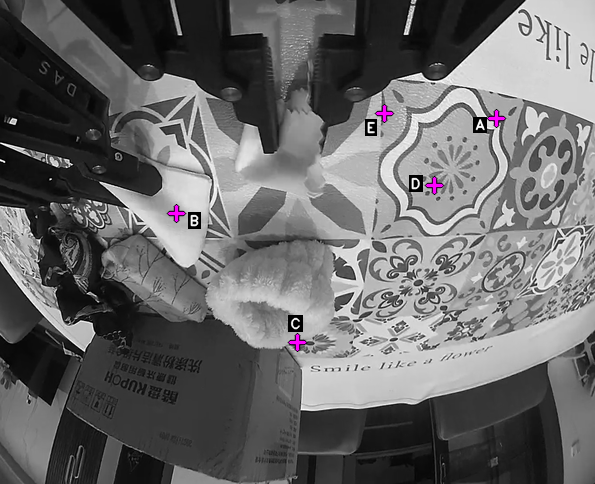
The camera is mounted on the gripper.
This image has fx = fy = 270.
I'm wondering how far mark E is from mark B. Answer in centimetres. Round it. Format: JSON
{"answer_cm": 13}
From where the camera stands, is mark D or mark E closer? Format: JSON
{"answer": "mark E"}
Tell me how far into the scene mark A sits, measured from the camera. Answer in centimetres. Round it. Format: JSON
{"answer_cm": 11}
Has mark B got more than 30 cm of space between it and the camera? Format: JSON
{"answer": false}
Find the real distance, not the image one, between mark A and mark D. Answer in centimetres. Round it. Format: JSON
{"answer_cm": 6}
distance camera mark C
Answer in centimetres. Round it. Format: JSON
{"answer_cm": 28}
